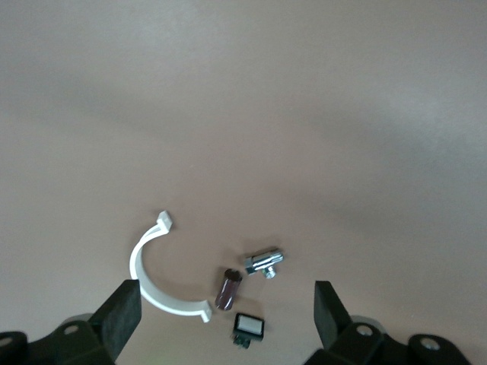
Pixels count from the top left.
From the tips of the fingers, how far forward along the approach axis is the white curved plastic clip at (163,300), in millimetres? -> 309 millimetres or so.
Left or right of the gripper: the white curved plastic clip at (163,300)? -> Left, as far as I can tell.
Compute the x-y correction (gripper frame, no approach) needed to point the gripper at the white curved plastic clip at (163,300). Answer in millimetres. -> It's 127 millimetres to the left and 156 millimetres down.
